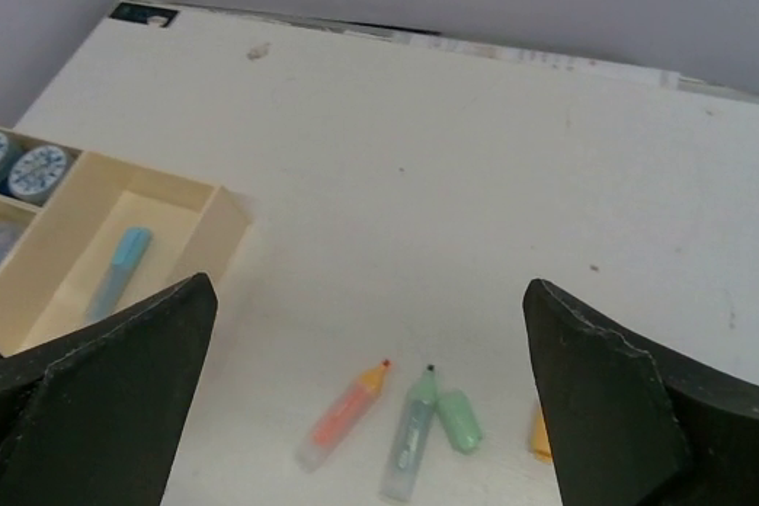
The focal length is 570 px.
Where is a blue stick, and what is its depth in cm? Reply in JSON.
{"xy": [119, 268], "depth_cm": 55.5}
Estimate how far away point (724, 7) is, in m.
0.52
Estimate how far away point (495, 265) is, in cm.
50.8
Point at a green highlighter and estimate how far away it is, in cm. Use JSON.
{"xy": [410, 439], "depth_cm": 43.7}
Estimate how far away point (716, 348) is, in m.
0.44
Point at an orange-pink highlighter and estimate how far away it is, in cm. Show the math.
Location: (345, 418)
Edge pixels: (301, 463), (390, 362)
Size in pixels = √((390 − 301)² + (463 − 362)²) = 135 px
Real size ≈ 10.7 cm
Depth = focal length × real size ÷ size in pixels = 570 × 10.7 ÷ 135 = 45.2 cm
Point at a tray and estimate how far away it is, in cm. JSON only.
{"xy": [224, 229], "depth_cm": 53.3}
